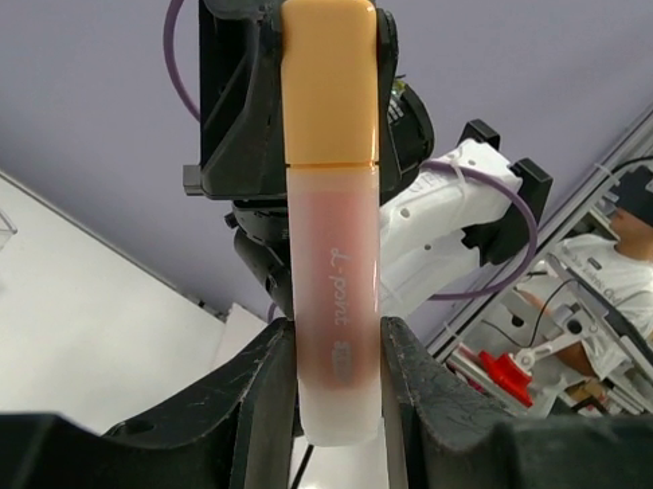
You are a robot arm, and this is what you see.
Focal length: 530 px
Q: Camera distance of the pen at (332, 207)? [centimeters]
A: roughly 13cm
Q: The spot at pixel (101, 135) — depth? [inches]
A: roughly 29in
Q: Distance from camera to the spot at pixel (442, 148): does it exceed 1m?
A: no
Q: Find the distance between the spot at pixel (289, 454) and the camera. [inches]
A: roughly 5in
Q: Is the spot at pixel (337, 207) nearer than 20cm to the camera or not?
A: yes
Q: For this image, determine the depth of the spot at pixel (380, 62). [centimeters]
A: roughly 13cm
